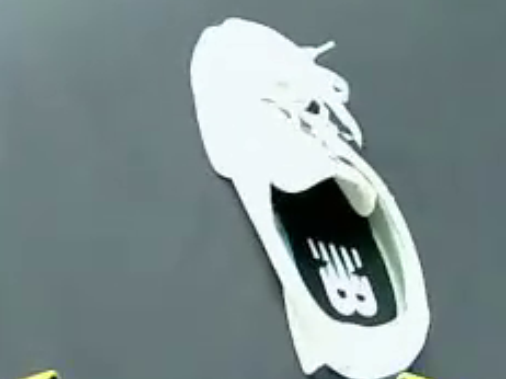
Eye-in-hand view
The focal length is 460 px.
Question: Set the gripper width for the white sneaker at column 281, row 136: how wide is it?
Answer: Around 7.3 centimeters.

